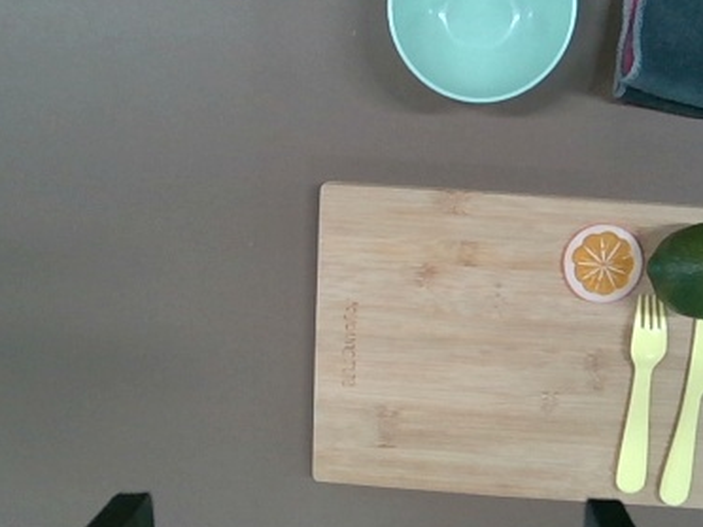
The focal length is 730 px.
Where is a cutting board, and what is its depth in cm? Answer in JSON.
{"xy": [533, 342], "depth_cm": 54.7}
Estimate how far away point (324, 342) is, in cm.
55.8
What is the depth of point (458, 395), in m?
0.560
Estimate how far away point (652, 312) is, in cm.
53.3
